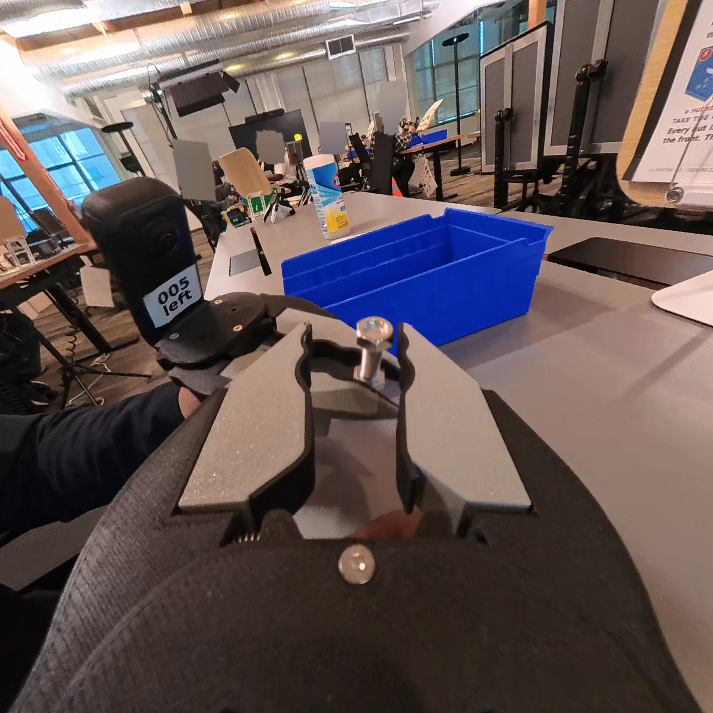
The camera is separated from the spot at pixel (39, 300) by 181 in.
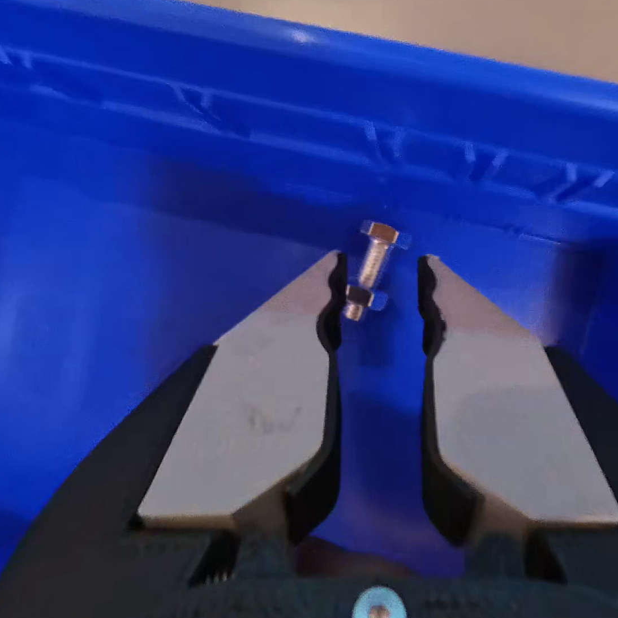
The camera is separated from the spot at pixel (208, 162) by 7 in.
